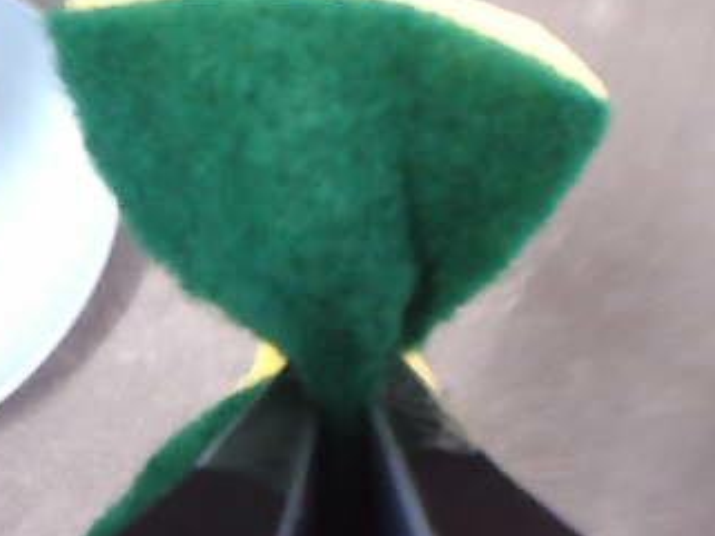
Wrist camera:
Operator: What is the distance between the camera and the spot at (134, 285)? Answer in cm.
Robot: 36.5
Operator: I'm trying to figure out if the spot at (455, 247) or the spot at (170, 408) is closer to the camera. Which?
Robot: spot at (455, 247)
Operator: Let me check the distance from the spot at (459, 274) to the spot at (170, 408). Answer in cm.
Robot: 24.5
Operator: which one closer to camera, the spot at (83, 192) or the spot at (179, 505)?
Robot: spot at (179, 505)
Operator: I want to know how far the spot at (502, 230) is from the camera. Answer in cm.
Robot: 11.8
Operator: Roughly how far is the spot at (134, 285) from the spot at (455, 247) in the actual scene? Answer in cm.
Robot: 26.4
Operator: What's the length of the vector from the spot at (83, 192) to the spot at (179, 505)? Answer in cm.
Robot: 29.0
